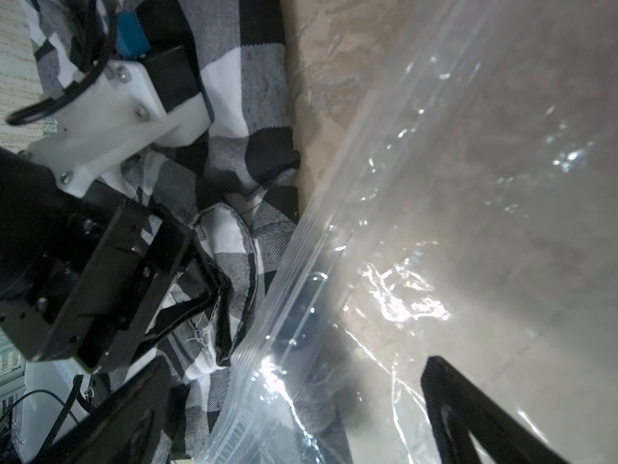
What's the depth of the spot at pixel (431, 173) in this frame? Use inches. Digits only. 4.9
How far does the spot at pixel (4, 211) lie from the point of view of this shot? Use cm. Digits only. 8.7
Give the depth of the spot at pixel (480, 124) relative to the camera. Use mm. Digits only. 113
